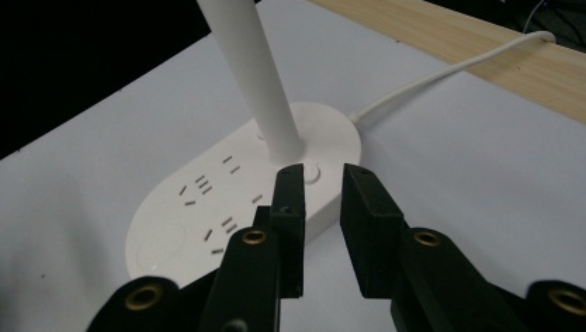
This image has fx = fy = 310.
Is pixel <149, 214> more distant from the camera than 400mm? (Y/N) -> N
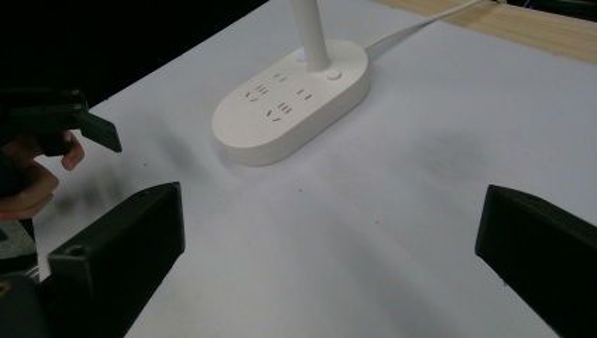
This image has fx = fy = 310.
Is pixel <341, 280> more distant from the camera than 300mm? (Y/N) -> N
